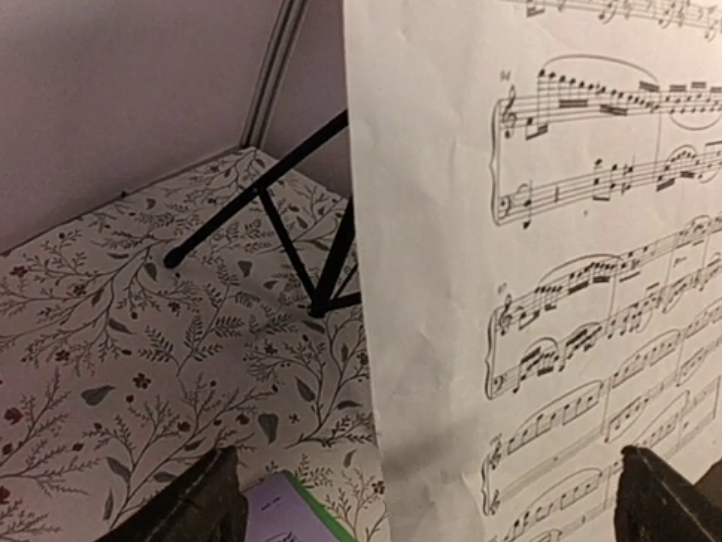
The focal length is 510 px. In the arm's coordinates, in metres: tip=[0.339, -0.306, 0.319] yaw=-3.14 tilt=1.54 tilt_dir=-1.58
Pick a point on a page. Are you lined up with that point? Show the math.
Page: pixel (584, 50)
Going straight down, the gripper lands: below the picture
Gap right in the picture ≈ 0.003 m
Gap up in the picture ≈ 0.053 m
Picture right, in the arm's axes = (cos(yaw), sin(yaw)) = (cos(-3.14), sin(-3.14)) = (-1.000, -0.002)
Picture up, in the arm's axes = (-sin(yaw), cos(yaw)) = (0.002, -1.000)
Move = gap right * picture right + gap up * picture up = 0.003 * (-1.000, -0.002) + 0.053 * (0.002, -1.000) = (-0.003, -0.053) m
Target = tip + move = (0.339, -0.306) + (-0.003, -0.053) = (0.336, -0.359) m
Length of the move = sqrt((-0.003)^2 + (-0.053)^2) = 0.053 m
Lined up (within 0.02 m)? 0.053 >= 0.02, so no
